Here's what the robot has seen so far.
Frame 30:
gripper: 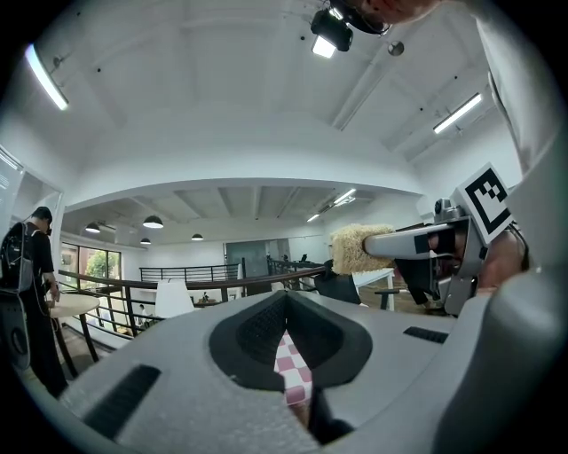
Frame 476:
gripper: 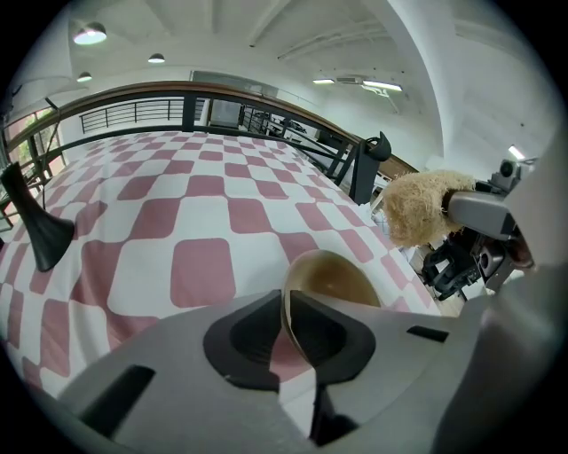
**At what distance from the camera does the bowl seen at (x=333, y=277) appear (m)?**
0.15 m

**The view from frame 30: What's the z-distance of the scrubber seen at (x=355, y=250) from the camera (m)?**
0.17 m

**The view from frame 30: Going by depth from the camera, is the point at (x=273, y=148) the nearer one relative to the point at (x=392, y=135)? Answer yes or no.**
yes

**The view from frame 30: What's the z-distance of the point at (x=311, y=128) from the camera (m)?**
2.04 m

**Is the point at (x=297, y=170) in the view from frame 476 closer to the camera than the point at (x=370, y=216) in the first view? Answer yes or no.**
yes

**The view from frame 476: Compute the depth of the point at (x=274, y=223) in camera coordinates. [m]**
0.23 m

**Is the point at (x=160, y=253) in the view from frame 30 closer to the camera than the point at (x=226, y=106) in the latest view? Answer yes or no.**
no

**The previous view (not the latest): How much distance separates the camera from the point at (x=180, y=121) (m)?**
1.54 m

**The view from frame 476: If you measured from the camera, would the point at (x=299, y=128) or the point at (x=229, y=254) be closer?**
the point at (x=229, y=254)

